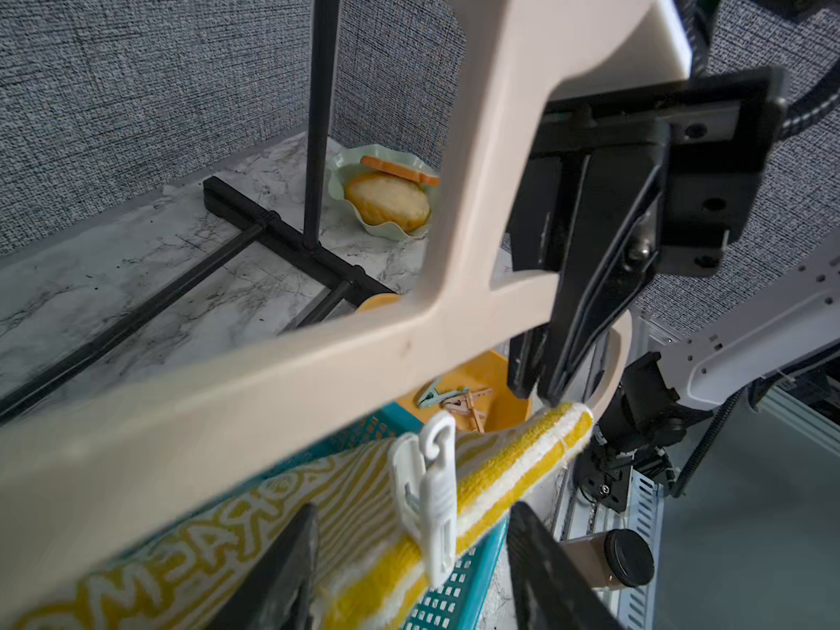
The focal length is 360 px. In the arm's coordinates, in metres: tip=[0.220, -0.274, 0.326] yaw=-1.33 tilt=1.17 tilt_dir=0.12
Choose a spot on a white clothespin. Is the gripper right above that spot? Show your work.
White clothespin: at (431, 535)
Going straight down, the gripper lands at: (409, 518)
Offset right in the image ≈ 0.004 m
Offset up in the image ≈ -0.004 m
Image right, in the arm's axes = (cos(yaw), sin(yaw)) = (cos(-1.33), sin(-1.33)) = (0.238, -0.971)
Image up, in the arm's axes = (-sin(yaw), cos(yaw)) = (0.971, 0.238)
Move = offset right · image right + offset up · image up = 0.004 · (0.238, -0.971) + (-0.004) · (0.971, 0.238) = (-0.003, -0.005) m
Goal = tip + move = (0.220, -0.274) + (-0.003, -0.005) = (0.217, -0.279) m
Length of the move = √((-0.003)² + (-0.005)²) = 0.006 m
Lined up (within 0.02 m)? 0.006 < 0.02, so yes
